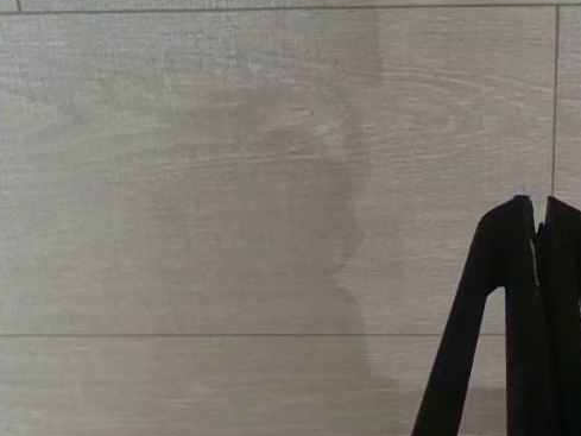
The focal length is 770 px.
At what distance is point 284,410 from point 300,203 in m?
0.14

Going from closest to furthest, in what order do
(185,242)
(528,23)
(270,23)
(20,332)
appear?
(528,23)
(270,23)
(185,242)
(20,332)

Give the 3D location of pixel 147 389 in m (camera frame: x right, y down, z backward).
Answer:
(-0.090, 0.111, -0.532)

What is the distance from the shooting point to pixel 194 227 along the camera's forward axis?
483 millimetres

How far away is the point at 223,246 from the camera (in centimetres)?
48.4

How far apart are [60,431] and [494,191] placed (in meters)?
0.34

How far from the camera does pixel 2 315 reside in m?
0.54

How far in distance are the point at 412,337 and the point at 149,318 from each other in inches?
6.50

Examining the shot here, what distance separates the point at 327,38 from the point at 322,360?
19.9 centimetres

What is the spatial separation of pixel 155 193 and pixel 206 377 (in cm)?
12.5

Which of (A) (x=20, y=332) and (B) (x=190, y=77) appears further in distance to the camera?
(A) (x=20, y=332)

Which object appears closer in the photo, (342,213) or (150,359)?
(342,213)

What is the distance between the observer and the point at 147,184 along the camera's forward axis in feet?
1.58

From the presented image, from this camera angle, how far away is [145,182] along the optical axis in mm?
480

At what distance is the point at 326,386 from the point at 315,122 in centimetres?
17.2

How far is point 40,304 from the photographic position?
526 millimetres

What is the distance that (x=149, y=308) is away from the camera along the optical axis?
0.51 metres

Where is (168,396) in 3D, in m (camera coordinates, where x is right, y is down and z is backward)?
(-0.077, 0.116, -0.530)

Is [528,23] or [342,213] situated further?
[342,213]

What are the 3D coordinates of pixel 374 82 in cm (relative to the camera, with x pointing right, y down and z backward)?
(4.7, -7.4, -42.7)

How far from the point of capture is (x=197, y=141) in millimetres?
464

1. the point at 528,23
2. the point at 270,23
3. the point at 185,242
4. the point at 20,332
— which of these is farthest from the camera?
the point at 20,332

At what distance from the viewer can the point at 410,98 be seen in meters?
0.43
